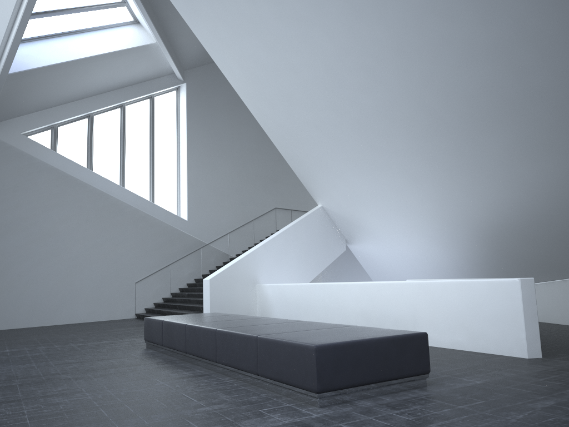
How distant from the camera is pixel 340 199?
15.6m

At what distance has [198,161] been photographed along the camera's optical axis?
20.8 meters

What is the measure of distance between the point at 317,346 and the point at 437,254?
1041 cm

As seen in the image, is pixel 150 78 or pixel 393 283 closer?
pixel 393 283

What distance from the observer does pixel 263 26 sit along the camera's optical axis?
10.6 meters

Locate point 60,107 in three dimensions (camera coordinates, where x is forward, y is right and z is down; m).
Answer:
(16.75, -7.62, -3.62)

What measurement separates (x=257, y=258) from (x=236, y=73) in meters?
5.08

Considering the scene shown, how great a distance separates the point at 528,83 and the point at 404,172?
455 centimetres

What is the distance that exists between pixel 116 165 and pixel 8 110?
432 centimetres

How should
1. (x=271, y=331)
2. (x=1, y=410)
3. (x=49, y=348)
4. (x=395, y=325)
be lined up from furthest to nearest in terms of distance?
1. (x=49, y=348)
2. (x=395, y=325)
3. (x=271, y=331)
4. (x=1, y=410)

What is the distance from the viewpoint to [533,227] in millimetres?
10026

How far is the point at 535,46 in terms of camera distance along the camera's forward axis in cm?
667

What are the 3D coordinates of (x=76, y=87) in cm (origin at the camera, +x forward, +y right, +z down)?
(1658, -700, -423)

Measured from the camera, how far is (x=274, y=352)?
520cm

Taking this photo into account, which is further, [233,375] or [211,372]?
[211,372]

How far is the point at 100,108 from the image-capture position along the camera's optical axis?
1781 cm

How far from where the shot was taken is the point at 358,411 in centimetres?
437

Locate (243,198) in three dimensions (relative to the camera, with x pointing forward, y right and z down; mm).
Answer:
(22427, -1884, -670)

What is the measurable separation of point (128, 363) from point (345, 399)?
4096 mm

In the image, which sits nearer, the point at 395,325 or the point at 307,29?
the point at 395,325

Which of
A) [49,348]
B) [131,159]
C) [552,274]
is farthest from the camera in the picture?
[131,159]

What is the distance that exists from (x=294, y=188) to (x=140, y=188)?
333 inches

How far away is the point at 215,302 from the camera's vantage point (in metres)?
12.3
